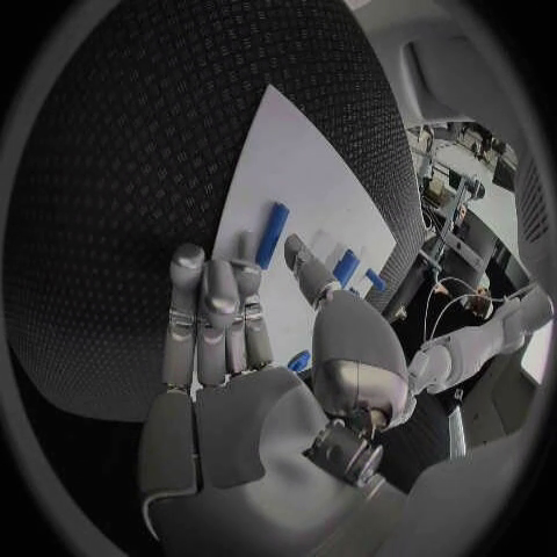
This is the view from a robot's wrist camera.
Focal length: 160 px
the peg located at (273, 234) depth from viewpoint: 134 mm
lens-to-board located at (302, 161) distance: 121 mm
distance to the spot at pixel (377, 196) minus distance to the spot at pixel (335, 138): 74 mm
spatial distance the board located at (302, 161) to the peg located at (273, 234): 59 mm
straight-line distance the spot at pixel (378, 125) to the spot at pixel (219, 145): 189 mm
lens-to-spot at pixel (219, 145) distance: 92 mm
